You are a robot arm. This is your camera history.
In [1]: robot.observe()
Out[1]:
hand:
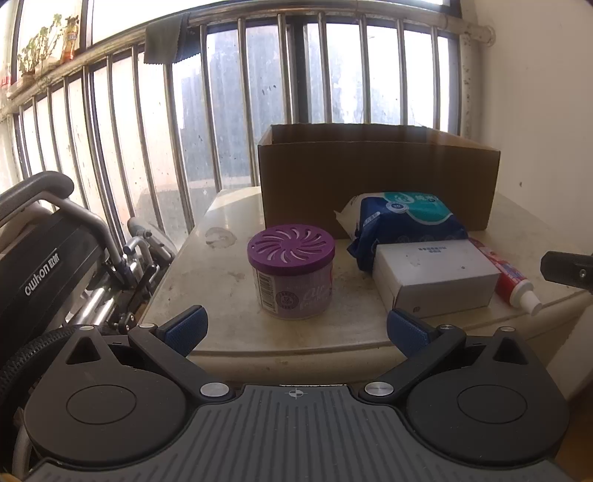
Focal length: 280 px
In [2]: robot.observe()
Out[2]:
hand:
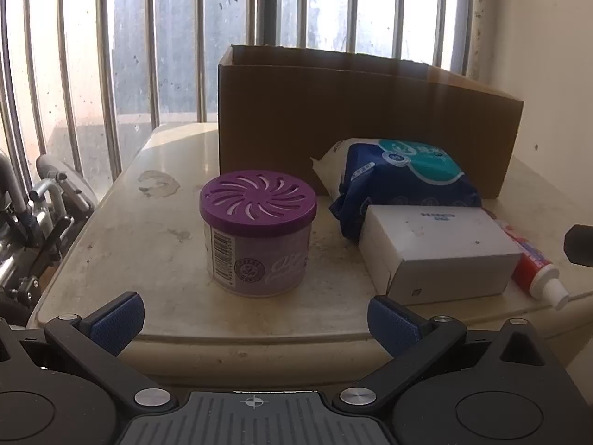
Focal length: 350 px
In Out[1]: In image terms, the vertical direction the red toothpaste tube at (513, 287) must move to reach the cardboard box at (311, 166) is up.
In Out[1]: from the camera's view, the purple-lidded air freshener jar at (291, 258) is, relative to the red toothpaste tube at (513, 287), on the left.
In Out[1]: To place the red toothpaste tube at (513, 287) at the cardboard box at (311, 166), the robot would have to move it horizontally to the left in the image.
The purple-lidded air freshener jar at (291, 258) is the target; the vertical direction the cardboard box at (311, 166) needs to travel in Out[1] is down.
